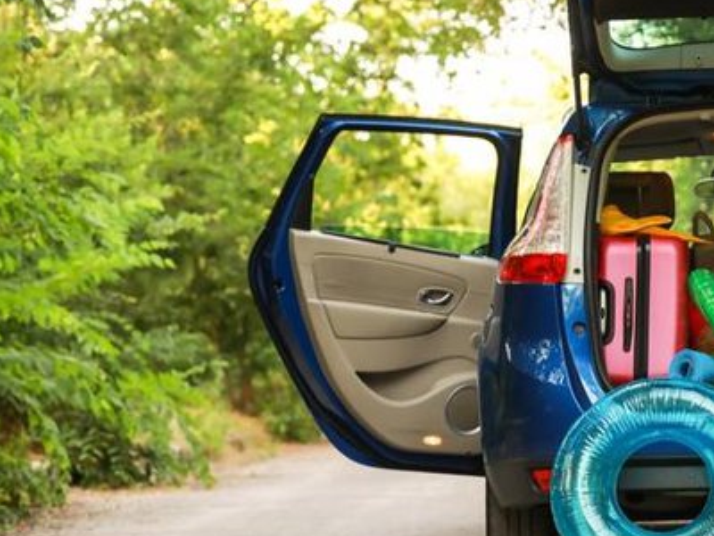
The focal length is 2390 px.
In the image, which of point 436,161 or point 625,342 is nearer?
point 625,342

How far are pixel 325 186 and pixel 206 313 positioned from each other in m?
2.13

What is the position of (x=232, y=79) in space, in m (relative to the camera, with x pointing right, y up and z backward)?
(-1.48, 2.24, -28.46)

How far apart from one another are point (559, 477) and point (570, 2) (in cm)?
169

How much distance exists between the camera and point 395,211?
104ft

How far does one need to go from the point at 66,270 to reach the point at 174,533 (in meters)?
2.12

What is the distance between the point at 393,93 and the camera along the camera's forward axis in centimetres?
3137

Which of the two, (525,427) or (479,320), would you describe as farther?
(479,320)

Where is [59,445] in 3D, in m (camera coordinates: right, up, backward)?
(-1.81, -1.08, -14.60)

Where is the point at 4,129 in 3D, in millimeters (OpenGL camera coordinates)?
(-1820, 714, -12359)

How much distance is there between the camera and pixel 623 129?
28.5 feet

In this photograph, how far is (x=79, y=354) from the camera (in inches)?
679

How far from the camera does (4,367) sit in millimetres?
13740

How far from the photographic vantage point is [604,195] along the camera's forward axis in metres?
8.97

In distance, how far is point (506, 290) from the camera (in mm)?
8640

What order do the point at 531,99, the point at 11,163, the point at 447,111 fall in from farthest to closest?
the point at 531,99, the point at 447,111, the point at 11,163

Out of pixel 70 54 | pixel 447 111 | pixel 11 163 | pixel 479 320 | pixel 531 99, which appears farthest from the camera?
pixel 531 99

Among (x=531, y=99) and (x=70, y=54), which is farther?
(x=531, y=99)

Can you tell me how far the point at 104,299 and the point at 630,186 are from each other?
12134mm

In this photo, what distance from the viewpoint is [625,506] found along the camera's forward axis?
27.8 ft

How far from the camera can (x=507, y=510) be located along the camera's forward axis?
897cm

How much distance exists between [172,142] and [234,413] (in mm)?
3568

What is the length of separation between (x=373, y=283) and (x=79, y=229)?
13.6ft
